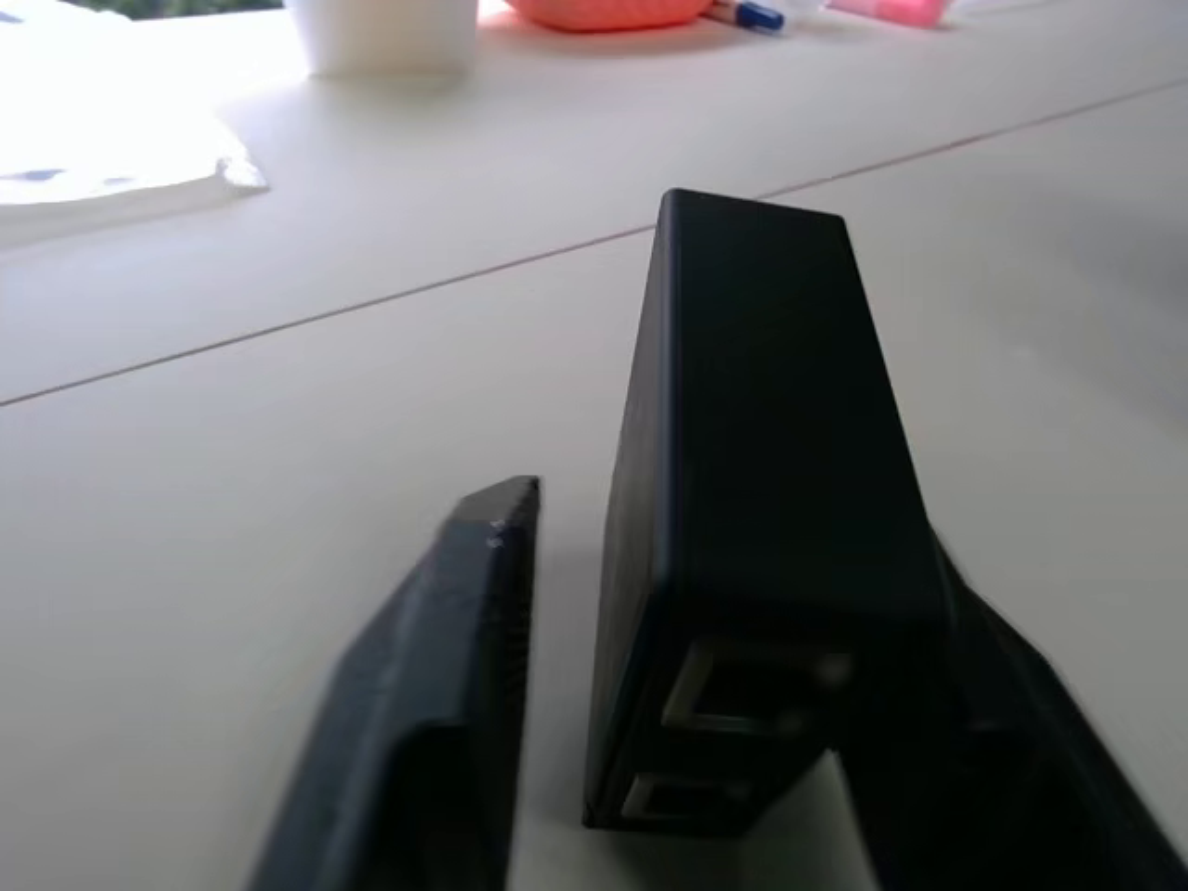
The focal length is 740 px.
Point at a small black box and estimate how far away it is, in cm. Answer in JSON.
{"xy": [773, 574], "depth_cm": 6.1}
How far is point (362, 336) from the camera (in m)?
0.181
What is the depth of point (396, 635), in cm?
6.4
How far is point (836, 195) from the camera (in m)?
0.261
